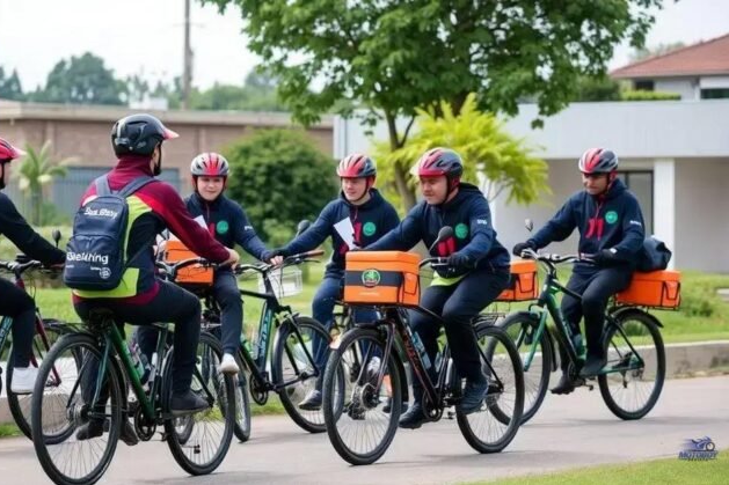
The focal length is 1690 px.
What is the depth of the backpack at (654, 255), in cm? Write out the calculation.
Edges: (652, 235), (652, 271)
Real span: about 26.9 cm
Span in pixels = 271 - 235 = 36 px
Distance = focal length * real span / span in pixels = 1690 * 26.9 / 36 = 1262.8 cm
